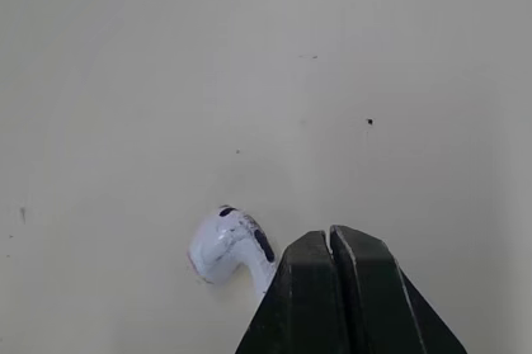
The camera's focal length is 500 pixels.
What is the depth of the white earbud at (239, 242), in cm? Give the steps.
Real span ≈ 1.7 cm
Edges: (221, 283), (251, 217)
Span in the image = √((251 - 221)² + (283 - 217)²) = 72 px
Depth = focal length · real span / span in the image = 500 · 1.7 / 72 = 11.8 cm
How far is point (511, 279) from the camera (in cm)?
12.2
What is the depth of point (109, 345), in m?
0.120
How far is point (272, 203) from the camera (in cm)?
12.2
